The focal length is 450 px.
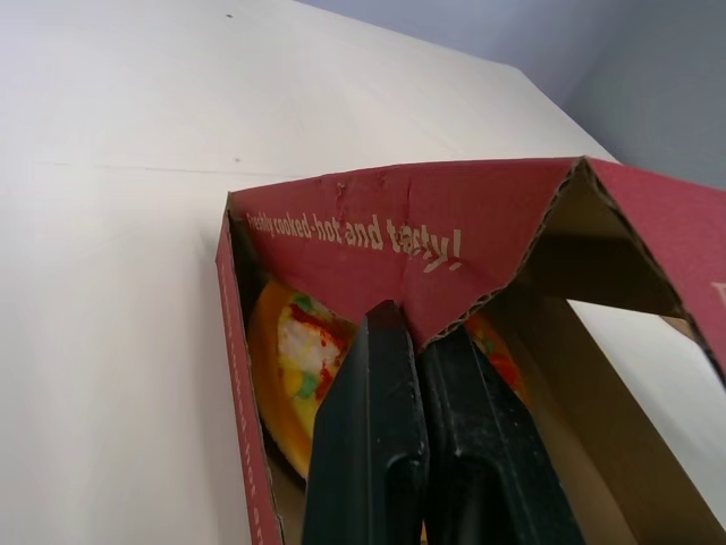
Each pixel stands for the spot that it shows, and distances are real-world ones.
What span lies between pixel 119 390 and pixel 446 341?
160 millimetres

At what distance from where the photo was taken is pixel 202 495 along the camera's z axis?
0.166 meters

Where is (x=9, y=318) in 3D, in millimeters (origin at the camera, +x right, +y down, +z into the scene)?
(-145, 18, 179)

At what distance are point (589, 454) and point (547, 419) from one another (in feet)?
0.095

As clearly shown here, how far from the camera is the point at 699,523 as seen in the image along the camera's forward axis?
0.219 metres

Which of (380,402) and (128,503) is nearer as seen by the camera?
(380,402)

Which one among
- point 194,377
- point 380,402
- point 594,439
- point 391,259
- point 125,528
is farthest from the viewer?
point 594,439

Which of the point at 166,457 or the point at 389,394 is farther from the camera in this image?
the point at 166,457

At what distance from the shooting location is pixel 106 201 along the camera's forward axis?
0.240 metres

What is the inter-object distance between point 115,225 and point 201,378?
0.098 meters

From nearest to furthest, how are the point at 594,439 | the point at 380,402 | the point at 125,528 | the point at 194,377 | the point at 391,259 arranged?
the point at 380,402
the point at 391,259
the point at 125,528
the point at 194,377
the point at 594,439

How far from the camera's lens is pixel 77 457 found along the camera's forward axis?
15.8cm

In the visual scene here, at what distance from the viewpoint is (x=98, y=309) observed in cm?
19.8

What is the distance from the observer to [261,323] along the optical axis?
7.89 inches

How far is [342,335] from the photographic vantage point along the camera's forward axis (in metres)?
0.200

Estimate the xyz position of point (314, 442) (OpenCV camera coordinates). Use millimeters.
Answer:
(-7, 24, 63)

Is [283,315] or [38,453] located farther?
[283,315]

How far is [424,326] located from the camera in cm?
7.4

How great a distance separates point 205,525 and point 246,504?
0.016 meters

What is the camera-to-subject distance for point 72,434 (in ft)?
0.531

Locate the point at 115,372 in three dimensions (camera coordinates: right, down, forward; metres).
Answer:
(-0.103, 0.041, 0.182)

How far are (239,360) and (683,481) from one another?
0.752 ft

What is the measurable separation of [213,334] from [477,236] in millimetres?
174
